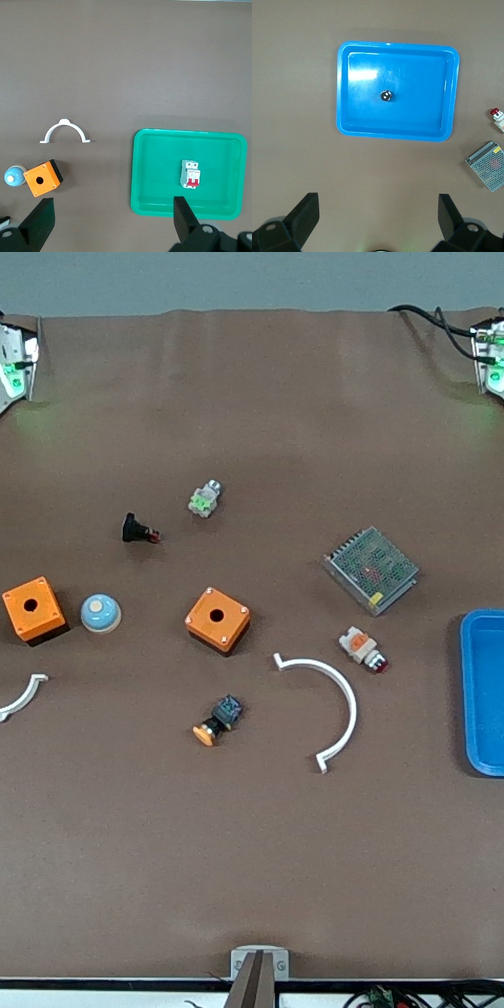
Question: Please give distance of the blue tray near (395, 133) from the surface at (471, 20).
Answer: 37.9 centimeters.

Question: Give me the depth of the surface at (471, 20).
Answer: 54.5 centimeters.

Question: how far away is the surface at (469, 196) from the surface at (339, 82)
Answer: 53.1 centimeters.

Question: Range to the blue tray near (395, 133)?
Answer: 59.5 centimeters.

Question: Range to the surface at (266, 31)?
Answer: 60.6 centimeters.

